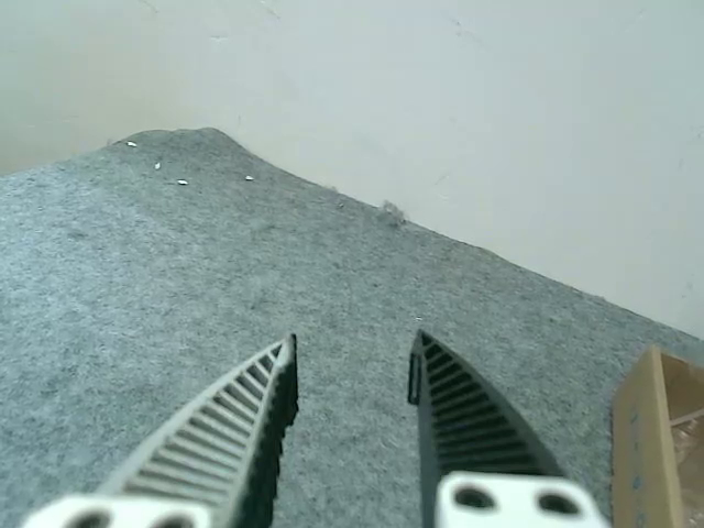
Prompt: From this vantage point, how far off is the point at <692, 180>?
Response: 0.44 m

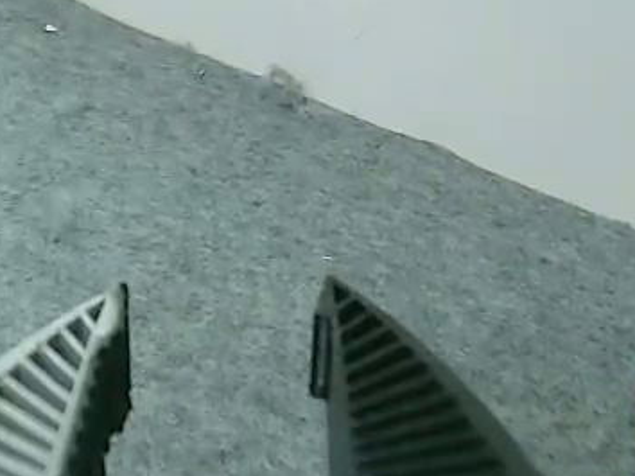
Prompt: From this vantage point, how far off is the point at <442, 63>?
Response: 0.48 m

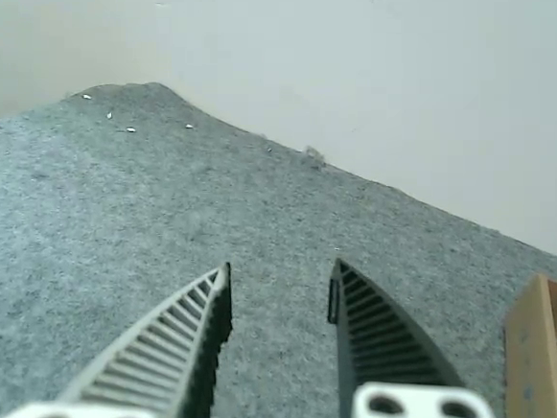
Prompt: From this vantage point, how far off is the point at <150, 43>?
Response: 0.55 m

